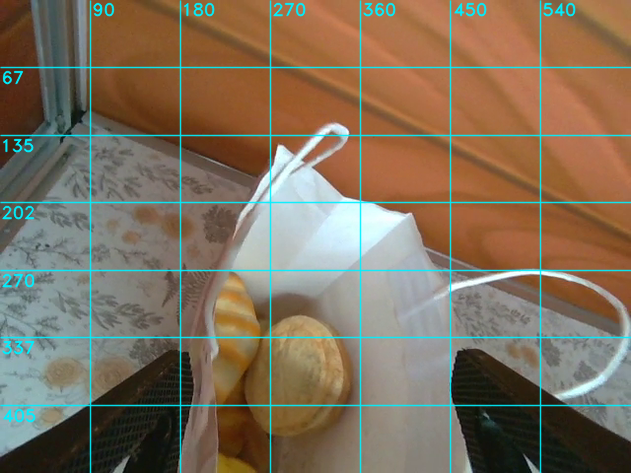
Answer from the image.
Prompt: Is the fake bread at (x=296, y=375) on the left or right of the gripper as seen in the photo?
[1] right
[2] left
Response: [2]

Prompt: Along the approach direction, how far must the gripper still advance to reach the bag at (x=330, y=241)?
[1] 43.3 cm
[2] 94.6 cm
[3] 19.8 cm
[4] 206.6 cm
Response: [3]

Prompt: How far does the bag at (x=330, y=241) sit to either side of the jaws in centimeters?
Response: Right 0.8 cm

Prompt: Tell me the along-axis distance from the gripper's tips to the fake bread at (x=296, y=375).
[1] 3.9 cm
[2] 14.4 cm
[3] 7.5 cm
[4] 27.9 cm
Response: [2]

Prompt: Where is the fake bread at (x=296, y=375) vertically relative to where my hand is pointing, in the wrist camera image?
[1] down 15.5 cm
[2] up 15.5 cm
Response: [1]

